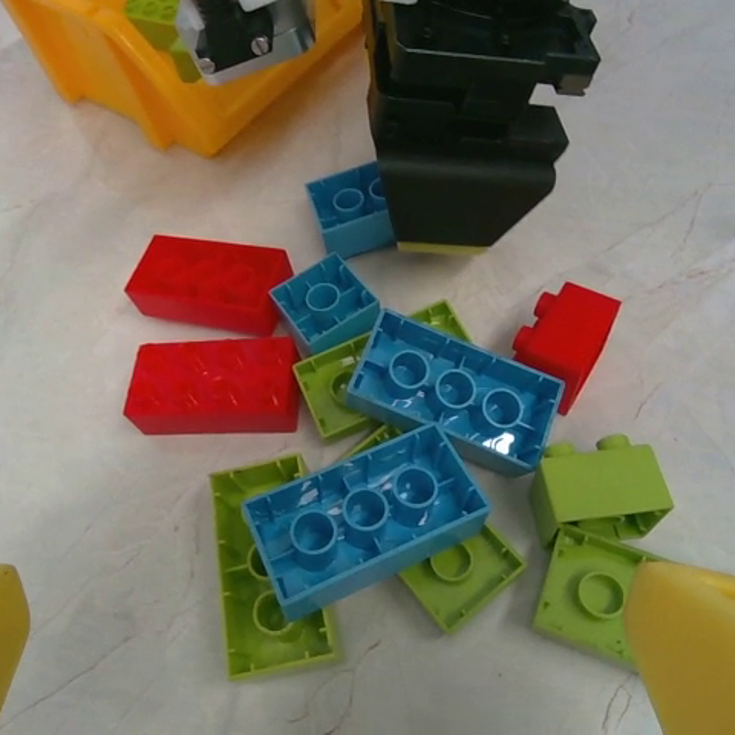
Q: Which direction must the small lime green brick @ column 610, row 490 be moved, horizontally, to be centred in the photograph?
A: left
Q: The red lego @ column 562, row 345 left or right of gripper?
A: right
Q: The long blue brick @ column 351, row 524 stays where it is. Does the small lime green brick @ column 610, row 490 need to be moved left or right to reach it?
A: left
Q: Relative to the small lime green brick @ column 610, row 490, is the red lego @ column 562, row 345 up or down in the image?
A: up
Q: Would a 50 millimetres advance along the gripper axis move the fingertips beyond the level of the red lego @ column 562, row 345? True or false?
A: false
